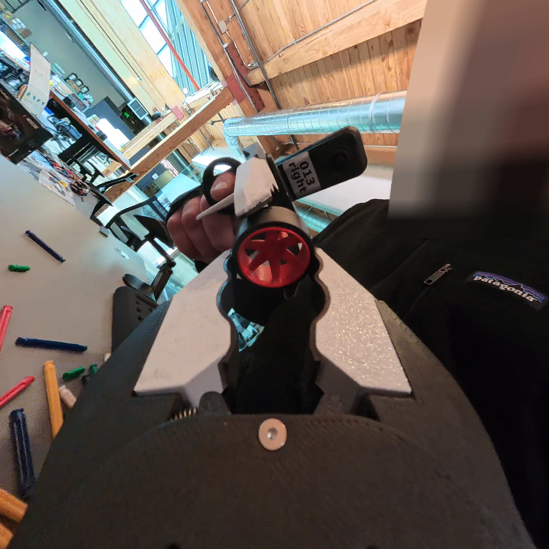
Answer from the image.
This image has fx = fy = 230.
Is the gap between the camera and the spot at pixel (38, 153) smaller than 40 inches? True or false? false
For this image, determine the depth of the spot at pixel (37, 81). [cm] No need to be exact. Somewhere near 142 centimetres.
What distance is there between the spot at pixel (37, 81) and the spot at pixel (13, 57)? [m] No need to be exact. Best guess: 4.08 metres.
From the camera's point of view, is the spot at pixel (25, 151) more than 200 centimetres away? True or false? false
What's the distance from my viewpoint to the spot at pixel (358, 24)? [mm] 1841 millimetres.
